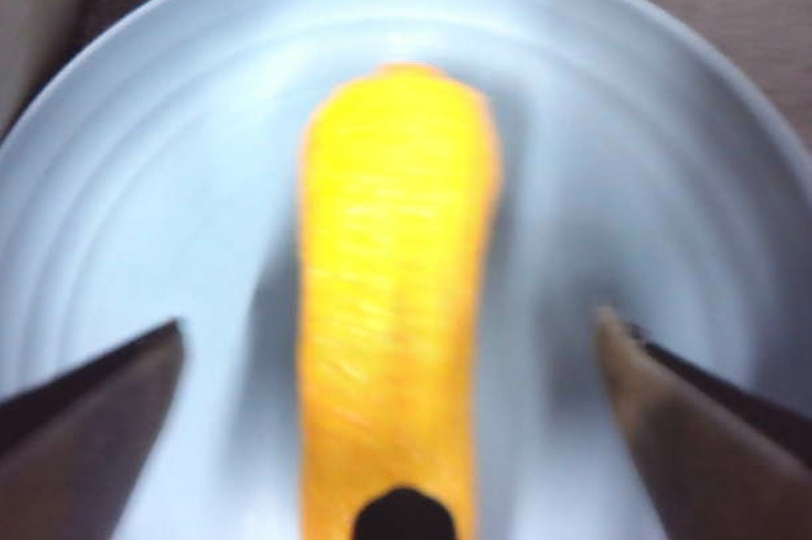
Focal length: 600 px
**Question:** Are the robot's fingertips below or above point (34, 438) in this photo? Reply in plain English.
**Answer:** The robot's fingertips appear above point (34, 438) in the photo.

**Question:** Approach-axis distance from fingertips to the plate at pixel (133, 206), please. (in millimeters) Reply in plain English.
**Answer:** Counting only the direction the gripper points, the plate at pixel (133, 206) is ahead of the jaw tips by 35 mm.

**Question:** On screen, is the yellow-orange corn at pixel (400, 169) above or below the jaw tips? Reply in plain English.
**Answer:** In the picture, the yellow-orange corn at pixel (400, 169) is above the jaw tips.

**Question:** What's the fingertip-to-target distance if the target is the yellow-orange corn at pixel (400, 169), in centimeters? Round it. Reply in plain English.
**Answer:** The yellow-orange corn at pixel (400, 169) sits 4 cm from the gripper's fingertips.

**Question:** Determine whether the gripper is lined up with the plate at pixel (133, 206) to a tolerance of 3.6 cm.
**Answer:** no

